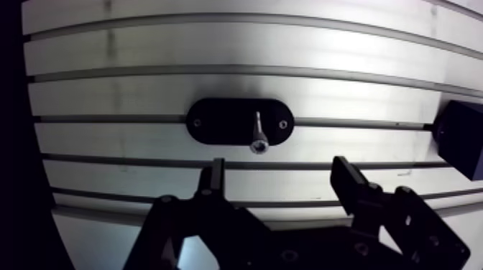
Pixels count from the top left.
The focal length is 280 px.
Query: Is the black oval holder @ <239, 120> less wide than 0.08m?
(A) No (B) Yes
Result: (B)
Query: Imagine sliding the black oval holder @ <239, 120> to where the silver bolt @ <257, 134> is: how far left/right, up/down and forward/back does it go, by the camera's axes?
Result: right: 0.014m, then down: 0.013m, then back: 0.030m
